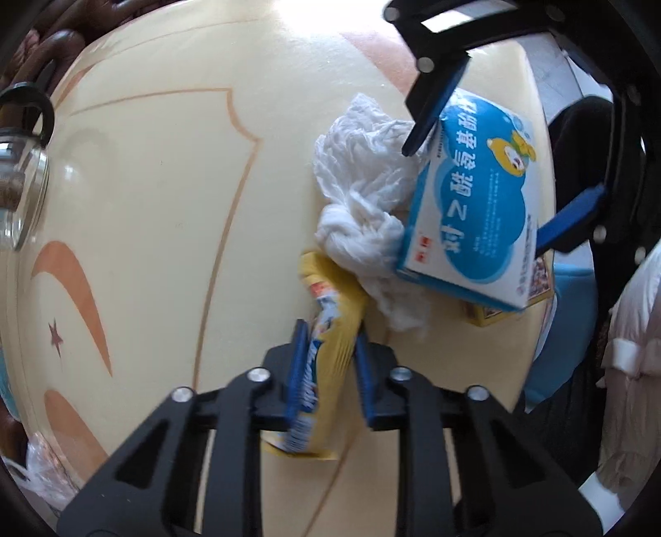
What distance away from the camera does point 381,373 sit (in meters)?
0.079

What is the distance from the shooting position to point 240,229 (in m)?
0.145

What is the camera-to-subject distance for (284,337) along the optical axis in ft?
0.464

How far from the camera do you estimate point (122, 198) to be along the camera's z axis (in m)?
0.146

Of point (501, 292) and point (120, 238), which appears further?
point (120, 238)

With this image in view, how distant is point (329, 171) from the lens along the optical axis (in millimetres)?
115

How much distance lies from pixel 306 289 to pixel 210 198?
0.085 metres

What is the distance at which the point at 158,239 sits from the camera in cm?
14.4

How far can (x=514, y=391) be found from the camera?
138mm

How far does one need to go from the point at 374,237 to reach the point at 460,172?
0.047 metres

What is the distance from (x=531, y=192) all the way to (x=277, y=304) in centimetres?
14.7

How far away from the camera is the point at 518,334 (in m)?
0.142

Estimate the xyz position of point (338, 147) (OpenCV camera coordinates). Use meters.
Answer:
(0.004, -0.057, 0.113)

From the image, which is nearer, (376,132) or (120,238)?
(376,132)

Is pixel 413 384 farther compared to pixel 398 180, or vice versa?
pixel 398 180

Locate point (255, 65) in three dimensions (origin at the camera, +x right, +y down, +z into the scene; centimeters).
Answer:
(-6.2, -16.3, 15.3)

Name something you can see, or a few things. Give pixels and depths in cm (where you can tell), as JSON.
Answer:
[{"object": "cream table", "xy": [157, 198], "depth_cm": 14.6}, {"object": "yellow wrapper", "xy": [331, 326], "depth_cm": 9.6}, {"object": "small yellow box", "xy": [488, 316]}, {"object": "glass jar", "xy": [21, 186]}, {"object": "crumpled white tissue", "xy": [364, 186], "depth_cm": 11.1}, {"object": "blue-and-white medicine box", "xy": [475, 207], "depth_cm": 8.9}]

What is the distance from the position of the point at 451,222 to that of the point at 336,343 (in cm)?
6.5
